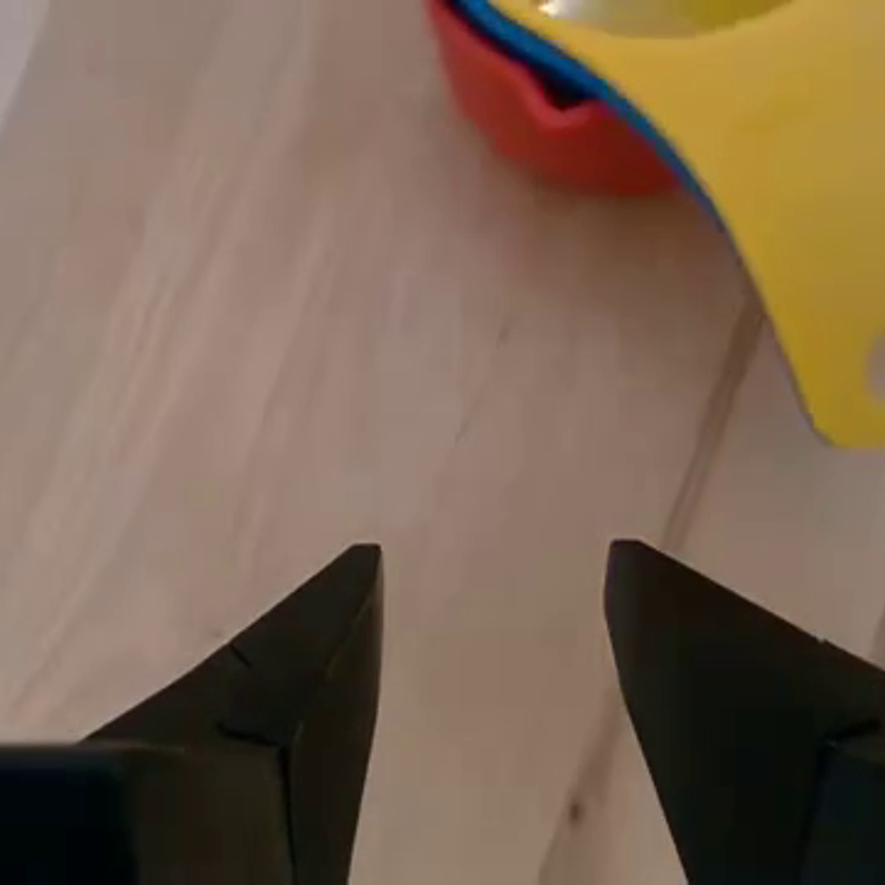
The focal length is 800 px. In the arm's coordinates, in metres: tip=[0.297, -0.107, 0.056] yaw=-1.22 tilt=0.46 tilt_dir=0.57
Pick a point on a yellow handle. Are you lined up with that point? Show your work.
Yellow handle: at (871, 237)
Spot straight below the gripper: (506, 567)
Error right in the image ≈ 0.051 m
Error up in the image ≈ 0.049 m
Image right, in the arm's axes = (cos(yaw), sin(yaw)) = (cos(-1.22), sin(-1.22)) = (0.344, -0.939)
Image up, in the arm's axes = (-sin(yaw), cos(yaw)) = (0.939, 0.344)
Move = error right × image right + error up × image up = 0.051 × (0.344, -0.939) + 0.049 × (0.939, 0.344) = (0.064, -0.031) m
New position = tip + move = (0.297, -0.107) + (0.064, -0.031) = (0.361, -0.138) m
Length of the move = √(0.064² + (-0.031)²) = 0.071 m
Lined up (within 0.02 m)? 0.071 ≥ 0.02, so no
